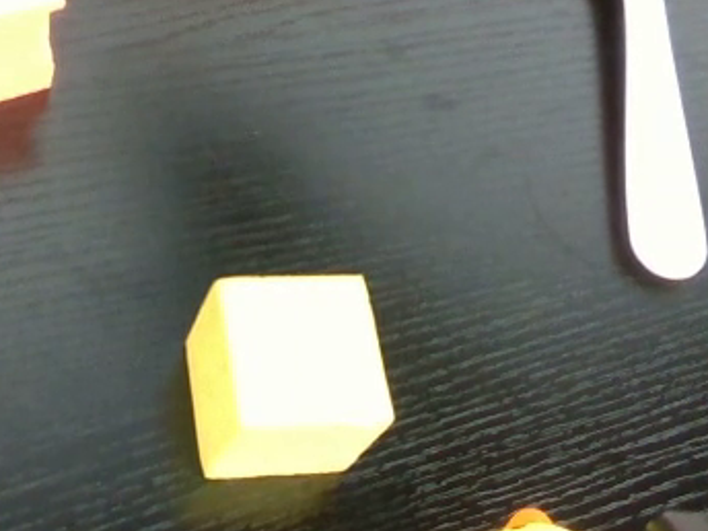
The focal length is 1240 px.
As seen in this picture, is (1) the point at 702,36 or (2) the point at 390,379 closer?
(2) the point at 390,379

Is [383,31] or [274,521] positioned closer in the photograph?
[274,521]

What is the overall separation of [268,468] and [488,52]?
0.554ft

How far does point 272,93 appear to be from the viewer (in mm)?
364

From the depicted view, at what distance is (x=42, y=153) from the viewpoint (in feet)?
1.078

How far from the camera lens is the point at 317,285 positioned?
11.27 inches

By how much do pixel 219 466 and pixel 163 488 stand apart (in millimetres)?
16

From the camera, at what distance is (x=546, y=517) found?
29.6 centimetres

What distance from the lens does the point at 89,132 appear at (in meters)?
0.337

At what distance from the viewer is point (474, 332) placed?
13.55 inches

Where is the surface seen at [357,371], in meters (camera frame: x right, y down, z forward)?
(0.001, 0.024, 0.279)

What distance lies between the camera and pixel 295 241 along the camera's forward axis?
34.0 cm

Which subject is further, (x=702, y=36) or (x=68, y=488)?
(x=702, y=36)

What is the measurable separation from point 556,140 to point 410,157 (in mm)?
51

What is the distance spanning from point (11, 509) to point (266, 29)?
0.552 ft

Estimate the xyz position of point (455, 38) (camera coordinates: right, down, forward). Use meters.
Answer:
(0.032, -0.072, 0.399)

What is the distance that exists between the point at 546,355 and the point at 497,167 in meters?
0.062

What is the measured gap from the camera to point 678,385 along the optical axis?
1.171 feet

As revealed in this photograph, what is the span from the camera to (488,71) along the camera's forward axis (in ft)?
1.300

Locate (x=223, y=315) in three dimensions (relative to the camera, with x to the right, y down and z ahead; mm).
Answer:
(-29, 11, 277)

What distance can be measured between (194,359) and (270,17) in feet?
0.411
